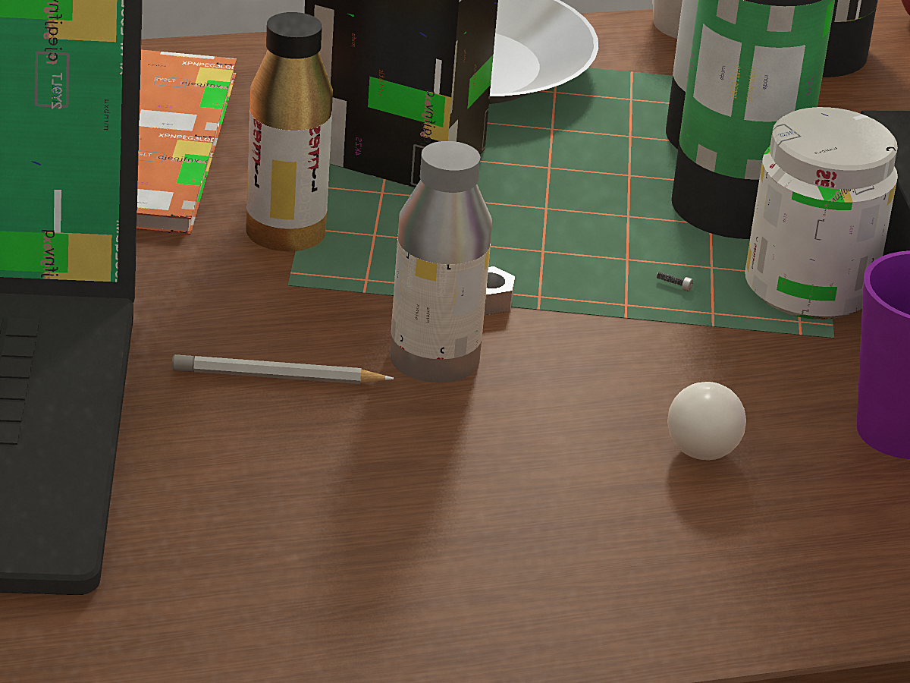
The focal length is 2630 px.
the bottle at pixel [441, 268] overall length: 0.13 m
the bottle at pixel [441, 268] real width: 0.05 m
the ball_width: 0.04 m
